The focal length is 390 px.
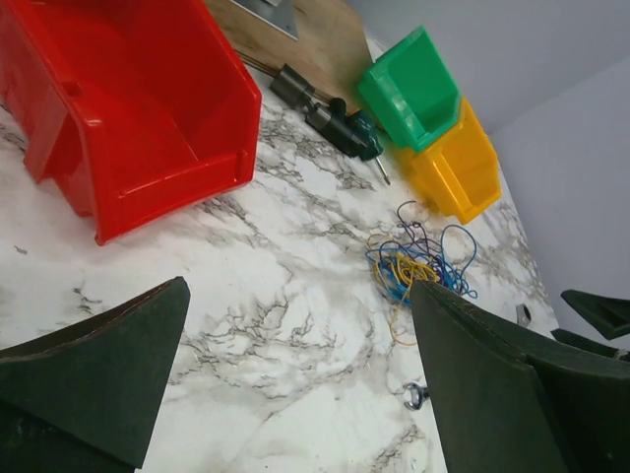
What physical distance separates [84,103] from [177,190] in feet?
0.232

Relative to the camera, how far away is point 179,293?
5.47 inches

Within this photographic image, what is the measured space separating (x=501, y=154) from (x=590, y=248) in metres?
0.307

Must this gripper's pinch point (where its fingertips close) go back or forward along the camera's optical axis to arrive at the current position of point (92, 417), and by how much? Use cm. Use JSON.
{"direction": "back", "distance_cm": 6.6}

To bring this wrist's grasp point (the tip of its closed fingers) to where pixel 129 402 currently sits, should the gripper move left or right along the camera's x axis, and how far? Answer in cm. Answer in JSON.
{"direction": "left", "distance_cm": 4.3}

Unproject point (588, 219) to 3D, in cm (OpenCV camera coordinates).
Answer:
(56.6, -4.6, 79.8)

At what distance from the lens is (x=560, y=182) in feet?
2.786

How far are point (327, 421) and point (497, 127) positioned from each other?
3.007ft

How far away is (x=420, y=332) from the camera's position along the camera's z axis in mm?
137

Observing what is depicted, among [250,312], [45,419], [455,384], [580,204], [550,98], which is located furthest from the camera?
[550,98]

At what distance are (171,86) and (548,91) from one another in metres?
0.891

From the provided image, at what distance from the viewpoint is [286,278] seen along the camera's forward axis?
0.315 meters

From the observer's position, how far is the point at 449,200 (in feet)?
1.690

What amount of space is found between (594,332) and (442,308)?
82.9 centimetres

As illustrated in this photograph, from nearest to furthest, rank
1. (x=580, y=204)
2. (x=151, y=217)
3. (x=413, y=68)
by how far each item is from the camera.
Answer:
(x=151, y=217)
(x=413, y=68)
(x=580, y=204)

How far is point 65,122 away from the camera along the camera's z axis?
0.570 ft

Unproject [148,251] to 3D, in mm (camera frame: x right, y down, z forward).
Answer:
(-107, 7, 242)

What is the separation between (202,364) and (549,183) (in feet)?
2.914

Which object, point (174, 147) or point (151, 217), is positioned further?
point (174, 147)

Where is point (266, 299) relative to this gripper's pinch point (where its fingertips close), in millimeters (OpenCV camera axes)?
(-33, 25, 144)

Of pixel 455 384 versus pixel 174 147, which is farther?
pixel 174 147

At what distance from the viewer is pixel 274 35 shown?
1.360ft

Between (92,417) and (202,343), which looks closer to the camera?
(92,417)

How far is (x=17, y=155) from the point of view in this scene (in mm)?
210

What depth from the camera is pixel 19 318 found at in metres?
0.185

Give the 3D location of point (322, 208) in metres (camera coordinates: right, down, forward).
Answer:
(0.005, -0.032, 0.382)

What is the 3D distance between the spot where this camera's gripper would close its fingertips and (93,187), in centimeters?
11.1
